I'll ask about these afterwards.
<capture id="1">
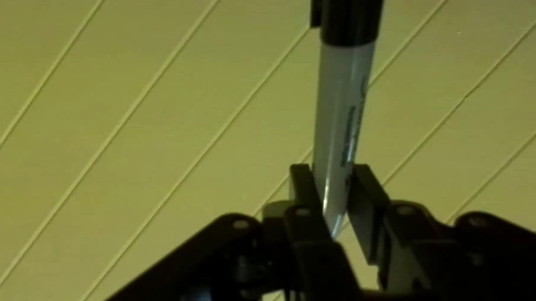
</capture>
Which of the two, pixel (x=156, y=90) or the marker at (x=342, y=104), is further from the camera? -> pixel (x=156, y=90)
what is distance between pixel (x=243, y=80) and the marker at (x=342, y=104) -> 291 mm
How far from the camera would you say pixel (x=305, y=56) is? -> 416 mm
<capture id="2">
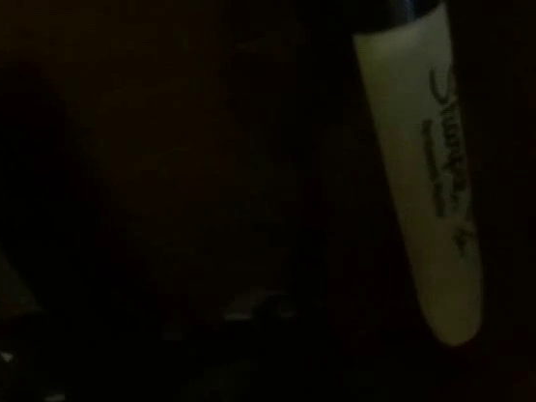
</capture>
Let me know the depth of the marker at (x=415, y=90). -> 130 mm
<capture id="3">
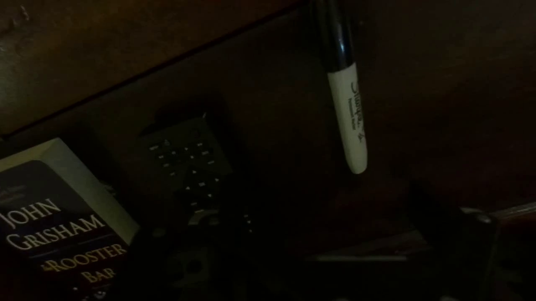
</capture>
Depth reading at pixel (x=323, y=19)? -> 170 mm
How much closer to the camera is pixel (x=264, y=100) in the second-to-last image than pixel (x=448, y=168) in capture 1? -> 296 mm
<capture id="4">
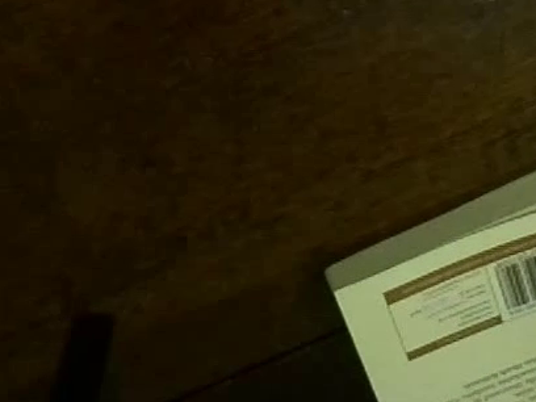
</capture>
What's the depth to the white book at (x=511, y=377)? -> 455 mm
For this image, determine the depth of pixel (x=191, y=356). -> 453 mm
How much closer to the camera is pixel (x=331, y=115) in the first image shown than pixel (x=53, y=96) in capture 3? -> 84 mm
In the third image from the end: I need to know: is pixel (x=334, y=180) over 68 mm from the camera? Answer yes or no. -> yes
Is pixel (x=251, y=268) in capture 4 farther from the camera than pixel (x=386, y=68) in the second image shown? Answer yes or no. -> yes
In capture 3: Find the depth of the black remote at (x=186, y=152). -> 209 mm
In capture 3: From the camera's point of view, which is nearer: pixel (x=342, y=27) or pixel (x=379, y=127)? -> pixel (x=342, y=27)
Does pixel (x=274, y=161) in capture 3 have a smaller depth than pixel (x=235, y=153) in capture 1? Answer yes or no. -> yes
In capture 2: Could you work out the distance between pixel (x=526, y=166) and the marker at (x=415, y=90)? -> 46 mm
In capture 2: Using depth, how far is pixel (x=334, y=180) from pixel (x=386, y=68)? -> 44 mm
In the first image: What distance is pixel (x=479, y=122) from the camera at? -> 441 mm
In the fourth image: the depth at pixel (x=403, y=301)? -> 429 mm
